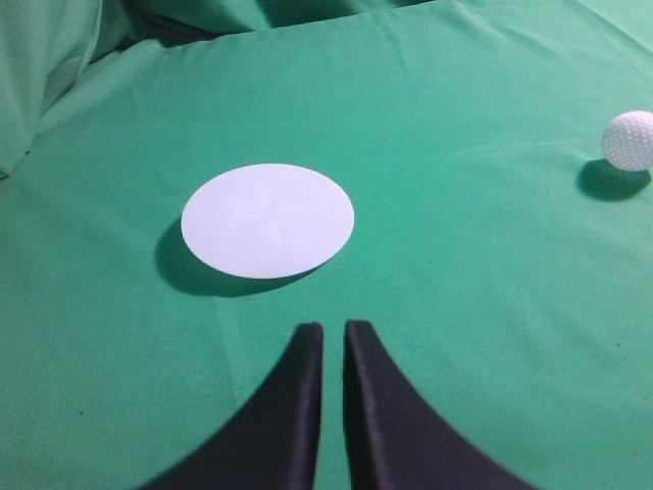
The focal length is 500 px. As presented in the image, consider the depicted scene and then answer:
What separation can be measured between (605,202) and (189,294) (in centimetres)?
27.1

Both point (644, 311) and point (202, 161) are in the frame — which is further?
point (202, 161)

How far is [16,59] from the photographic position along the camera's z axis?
1.511ft

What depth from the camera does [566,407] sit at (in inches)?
8.99

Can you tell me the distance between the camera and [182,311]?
0.985 ft

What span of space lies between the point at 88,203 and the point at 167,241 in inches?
3.64

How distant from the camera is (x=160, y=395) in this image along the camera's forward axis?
25.9cm

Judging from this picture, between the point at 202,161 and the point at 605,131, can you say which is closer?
the point at 605,131

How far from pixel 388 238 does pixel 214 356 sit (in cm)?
13.0

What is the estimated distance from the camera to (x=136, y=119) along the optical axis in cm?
49.8

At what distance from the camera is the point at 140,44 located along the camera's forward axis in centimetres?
63.6

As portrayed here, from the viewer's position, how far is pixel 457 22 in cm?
59.6

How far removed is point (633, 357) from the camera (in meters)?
0.243

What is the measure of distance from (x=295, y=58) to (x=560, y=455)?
481 millimetres

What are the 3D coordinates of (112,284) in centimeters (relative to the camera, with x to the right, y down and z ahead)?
(-13.8, 3.7, 32.5)

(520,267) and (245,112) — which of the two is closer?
(520,267)

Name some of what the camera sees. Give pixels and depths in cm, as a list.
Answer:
- white round plate [267, 219]: 34.5 cm

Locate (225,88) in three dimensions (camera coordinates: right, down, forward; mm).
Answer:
(-107, -148, 535)
